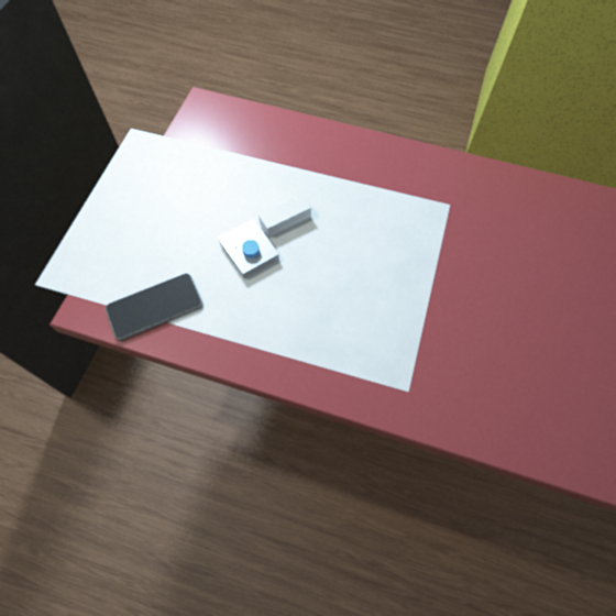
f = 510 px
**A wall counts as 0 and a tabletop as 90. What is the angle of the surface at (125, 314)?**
90°.

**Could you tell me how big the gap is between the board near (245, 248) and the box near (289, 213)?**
8 mm.

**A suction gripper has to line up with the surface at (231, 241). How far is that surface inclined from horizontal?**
1°.

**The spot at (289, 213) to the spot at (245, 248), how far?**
98 mm.

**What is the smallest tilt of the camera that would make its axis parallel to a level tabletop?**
64°.

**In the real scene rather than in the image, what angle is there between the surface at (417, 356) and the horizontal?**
2°.

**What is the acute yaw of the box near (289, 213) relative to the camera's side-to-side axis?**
30°.

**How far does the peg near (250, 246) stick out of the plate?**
12 mm.

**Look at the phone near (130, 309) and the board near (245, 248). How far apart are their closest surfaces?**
69 mm.

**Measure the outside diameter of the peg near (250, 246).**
29 mm.

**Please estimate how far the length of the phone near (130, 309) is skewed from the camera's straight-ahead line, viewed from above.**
64°.

